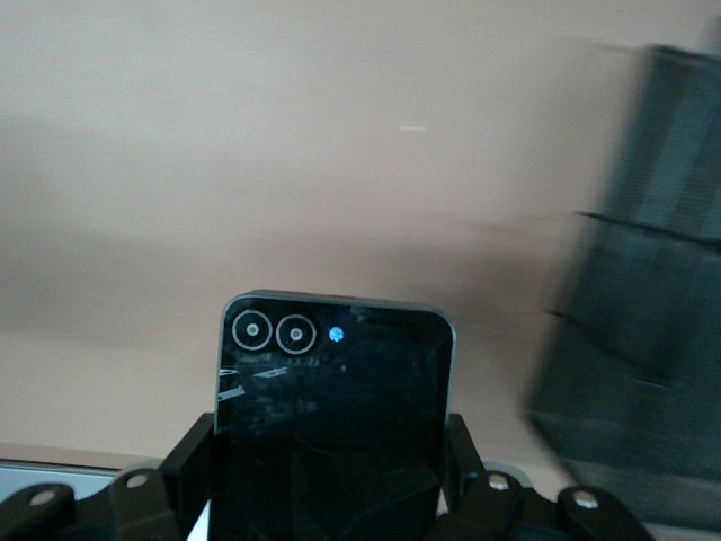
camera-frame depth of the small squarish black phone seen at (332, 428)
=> About 13.7 centimetres.
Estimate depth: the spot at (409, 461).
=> About 13.8 centimetres.
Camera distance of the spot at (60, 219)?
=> About 32.9 centimetres.
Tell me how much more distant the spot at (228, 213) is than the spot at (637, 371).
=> About 5.4 centimetres.
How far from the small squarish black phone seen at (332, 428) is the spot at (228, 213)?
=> About 24.2 centimetres.
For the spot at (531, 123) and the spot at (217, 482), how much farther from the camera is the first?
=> About 20.3 centimetres.
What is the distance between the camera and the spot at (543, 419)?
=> About 38.9 centimetres.
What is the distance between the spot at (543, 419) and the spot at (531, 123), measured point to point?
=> About 25.6 centimetres.
